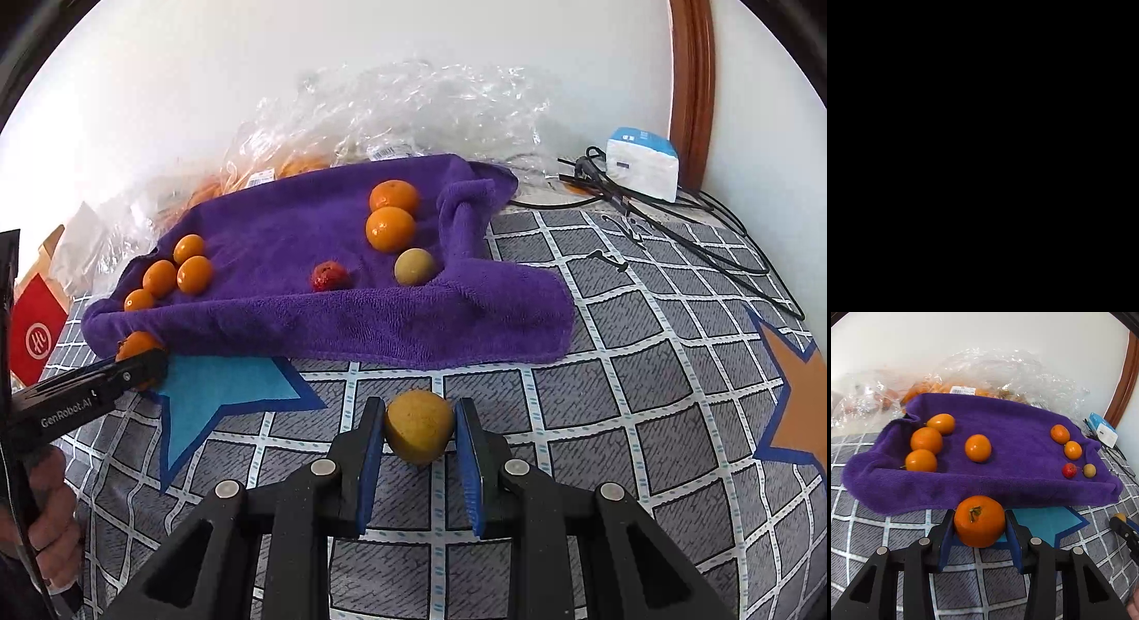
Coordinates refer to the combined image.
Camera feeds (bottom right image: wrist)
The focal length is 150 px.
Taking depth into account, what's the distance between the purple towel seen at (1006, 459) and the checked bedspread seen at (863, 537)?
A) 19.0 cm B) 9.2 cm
A

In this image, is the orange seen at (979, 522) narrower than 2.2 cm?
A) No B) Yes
A

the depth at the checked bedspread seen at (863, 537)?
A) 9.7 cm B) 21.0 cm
A

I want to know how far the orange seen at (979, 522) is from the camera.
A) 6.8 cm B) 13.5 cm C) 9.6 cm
C

